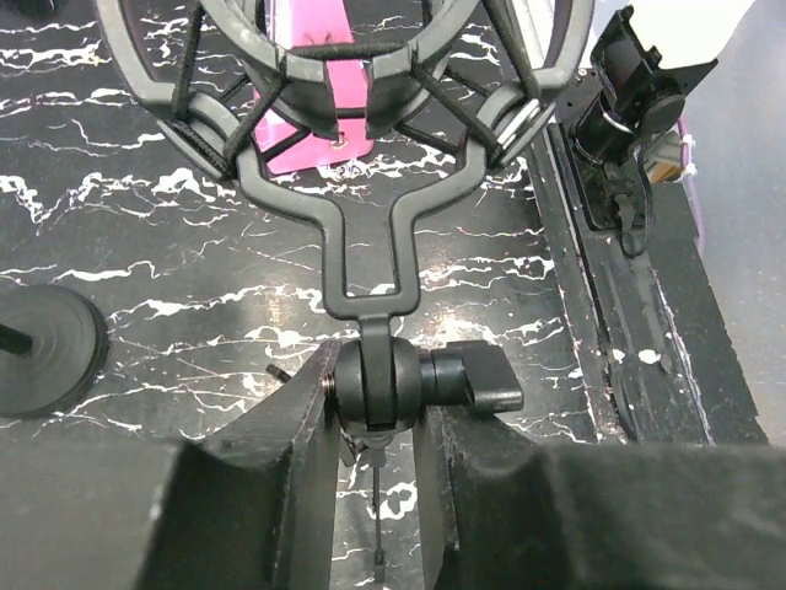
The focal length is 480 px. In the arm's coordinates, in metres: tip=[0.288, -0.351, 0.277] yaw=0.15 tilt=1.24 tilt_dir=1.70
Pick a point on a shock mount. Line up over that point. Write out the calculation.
Shock mount: at (375, 304)
Going straight down, the gripper lands at: (377, 357)
Gap right in the picture ≈ -0.004 m
Gap up in the picture ≈ 0.002 m
Picture right, in the arm's axes = (cos(yaw), sin(yaw)) = (cos(0.15), sin(0.15)) = (0.989, 0.149)
Picture up, in the arm's axes = (-sin(yaw), cos(yaw)) = (-0.149, 0.989)
Move = gap right · picture right + gap up · picture up = -0.004 · (0.989, 0.149) + 0.002 · (-0.149, 0.989) = (-0.004, 0.001) m
New position = tip + move = (0.288, -0.351) + (-0.004, 0.001) = (0.284, -0.350) m
Length of the move = √((-0.004)² + 0.001²) = 0.004 m
Lined up to begin with (within 0.02 m)? 0.004 < 0.02, so yes
